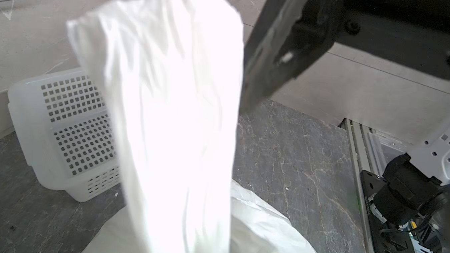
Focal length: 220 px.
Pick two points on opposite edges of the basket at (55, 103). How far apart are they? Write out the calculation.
True size ≈ 24.6 cm
Edges: (46, 75), (87, 200)
Apparent size = √((87 - 46)² + (200 - 75)²) = 132 px
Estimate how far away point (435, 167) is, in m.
0.360
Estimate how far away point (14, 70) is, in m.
0.446
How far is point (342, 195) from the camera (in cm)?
49.8
